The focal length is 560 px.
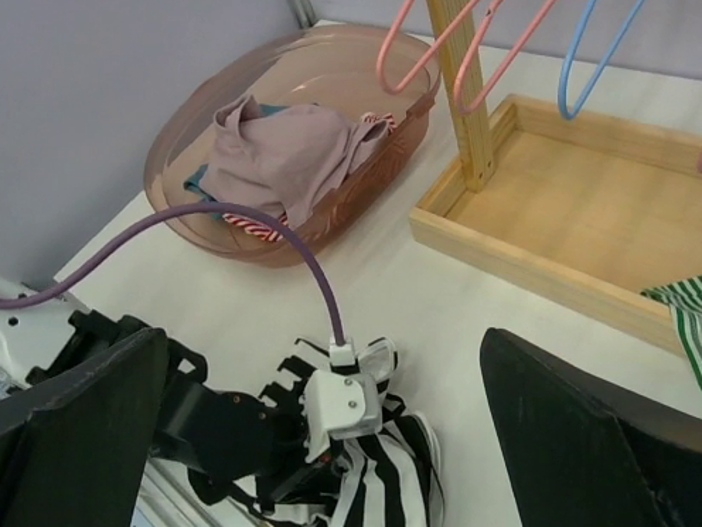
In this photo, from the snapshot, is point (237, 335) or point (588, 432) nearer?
point (588, 432)

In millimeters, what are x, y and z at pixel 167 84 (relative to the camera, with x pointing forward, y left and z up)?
(945, 318, 310)

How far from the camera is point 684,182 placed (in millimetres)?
646

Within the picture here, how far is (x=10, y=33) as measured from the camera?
28.72 inches

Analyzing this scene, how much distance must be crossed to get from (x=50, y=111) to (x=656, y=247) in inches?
32.81

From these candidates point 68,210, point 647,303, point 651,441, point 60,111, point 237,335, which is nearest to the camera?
point 651,441

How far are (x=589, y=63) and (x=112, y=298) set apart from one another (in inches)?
30.56

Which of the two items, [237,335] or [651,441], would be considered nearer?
[651,441]

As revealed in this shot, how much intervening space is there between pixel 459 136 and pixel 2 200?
2.189ft

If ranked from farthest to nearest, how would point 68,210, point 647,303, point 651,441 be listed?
point 68,210 > point 647,303 > point 651,441

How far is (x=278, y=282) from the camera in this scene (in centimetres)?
72.9

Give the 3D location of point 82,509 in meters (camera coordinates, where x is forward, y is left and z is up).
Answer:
(0.095, 0.047, -0.043)

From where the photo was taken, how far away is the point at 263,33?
3.497 ft

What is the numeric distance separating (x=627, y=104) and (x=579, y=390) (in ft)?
2.507

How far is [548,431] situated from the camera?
0.106m

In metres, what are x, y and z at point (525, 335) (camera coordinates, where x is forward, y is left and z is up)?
(0.593, -0.185, -0.076)

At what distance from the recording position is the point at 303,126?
707 millimetres

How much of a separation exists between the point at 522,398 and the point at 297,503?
0.428 meters

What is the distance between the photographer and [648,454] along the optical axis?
2.88 inches

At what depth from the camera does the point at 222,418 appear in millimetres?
363

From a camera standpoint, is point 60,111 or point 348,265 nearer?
point 348,265

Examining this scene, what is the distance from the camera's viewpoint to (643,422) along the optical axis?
0.082m

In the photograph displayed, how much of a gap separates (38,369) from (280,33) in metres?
0.913
